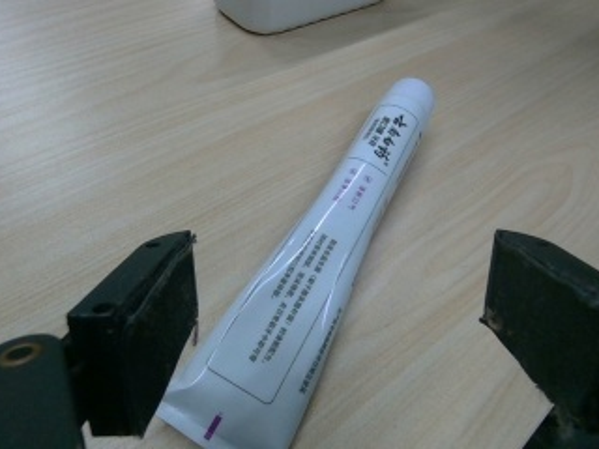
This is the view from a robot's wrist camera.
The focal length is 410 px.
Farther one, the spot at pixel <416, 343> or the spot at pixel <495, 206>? spot at pixel <495, 206>
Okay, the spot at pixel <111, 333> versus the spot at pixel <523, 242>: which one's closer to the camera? spot at pixel <111, 333>
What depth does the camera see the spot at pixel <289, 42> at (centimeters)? 28.8
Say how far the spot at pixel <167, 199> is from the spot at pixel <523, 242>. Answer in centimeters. 15.1
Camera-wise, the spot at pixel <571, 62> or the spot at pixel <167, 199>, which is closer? spot at pixel <167, 199>
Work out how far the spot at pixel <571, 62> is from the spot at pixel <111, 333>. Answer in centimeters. 37.7
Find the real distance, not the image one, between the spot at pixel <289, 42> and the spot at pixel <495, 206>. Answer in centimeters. 18.1
